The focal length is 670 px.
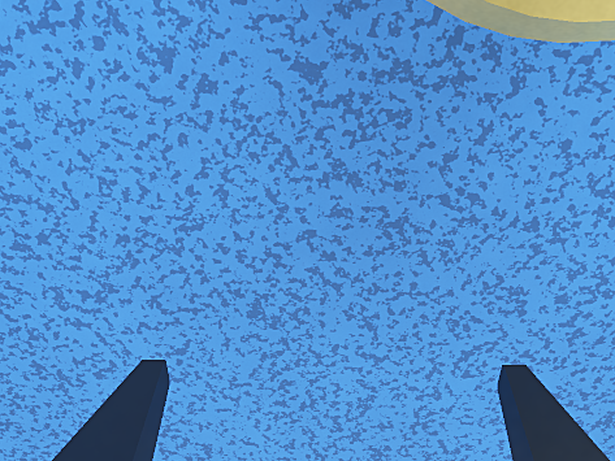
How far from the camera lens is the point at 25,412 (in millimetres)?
304

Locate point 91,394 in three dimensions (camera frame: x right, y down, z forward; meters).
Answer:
(-0.095, 0.073, 0.294)

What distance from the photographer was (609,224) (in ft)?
0.750

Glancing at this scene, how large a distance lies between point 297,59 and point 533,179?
0.287 ft

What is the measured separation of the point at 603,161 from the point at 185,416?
20.5 centimetres

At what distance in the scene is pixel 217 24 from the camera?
19.5 cm

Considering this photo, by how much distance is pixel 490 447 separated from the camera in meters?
0.305

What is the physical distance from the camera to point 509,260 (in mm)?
240

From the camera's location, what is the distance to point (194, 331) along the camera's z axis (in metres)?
0.268

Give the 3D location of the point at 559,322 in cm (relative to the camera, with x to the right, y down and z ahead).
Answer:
(9.9, 3.6, 25.7)

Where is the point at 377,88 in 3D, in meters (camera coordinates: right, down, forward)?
(0.021, -0.043, 0.204)

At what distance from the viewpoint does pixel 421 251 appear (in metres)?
0.239

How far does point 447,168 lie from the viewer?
8.62 inches

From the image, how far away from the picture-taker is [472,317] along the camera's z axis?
0.844 feet
